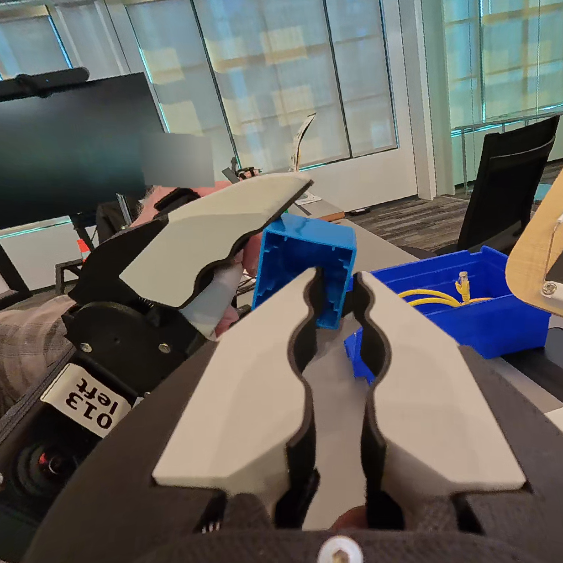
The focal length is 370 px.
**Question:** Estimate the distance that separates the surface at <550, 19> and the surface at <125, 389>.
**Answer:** 6643 millimetres

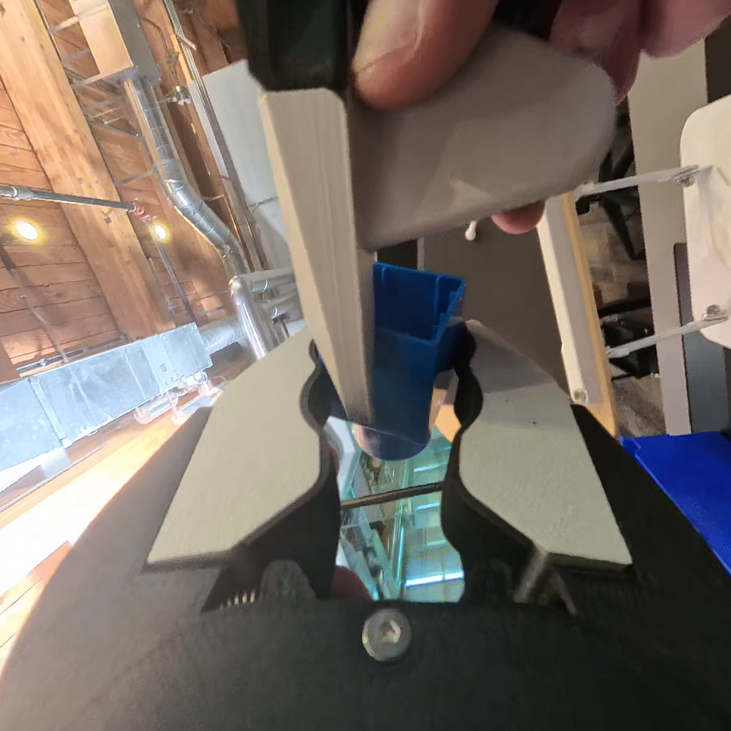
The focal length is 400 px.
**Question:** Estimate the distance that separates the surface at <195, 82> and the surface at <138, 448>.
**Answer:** 3811 millimetres

